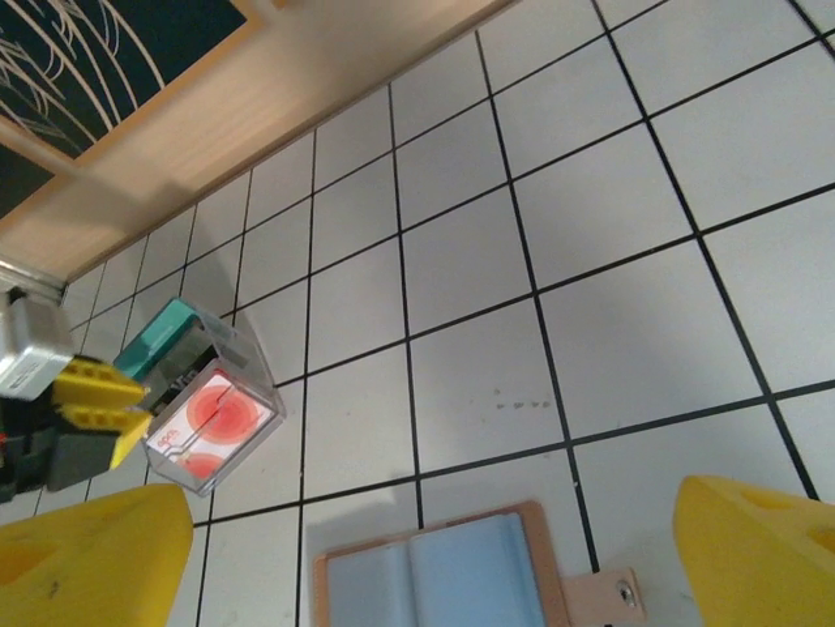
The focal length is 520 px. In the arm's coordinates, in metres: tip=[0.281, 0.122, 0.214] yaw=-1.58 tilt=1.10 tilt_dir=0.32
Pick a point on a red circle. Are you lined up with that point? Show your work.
Red circle: pixel (222, 412)
Spot straight below the gripper: (657, 578)
Error right in the picture: about -0.284 m
Error up in the picture: about 0.127 m
Picture right, in the arm's axes = (cos(yaw), sin(yaw)) = (cos(-1.58), sin(-1.58)) = (-0.009, -1.000)
Picture up, in the arm's axes = (-sin(yaw), cos(yaw)) = (1.000, -0.009)
Move = error right * picture right + error up * picture up = -0.284 * (-0.009, -1.000) + 0.127 * (1.000, -0.009) = (0.130, 0.283) m
New position = tip + move = (0.281, 0.122) + (0.130, 0.283) = (0.411, 0.405) m
Length of the move = sqrt(0.130^2 + 0.283^2) = 0.311 m
Lined up (within 0.02 m)? 0.311 >= 0.02, so no
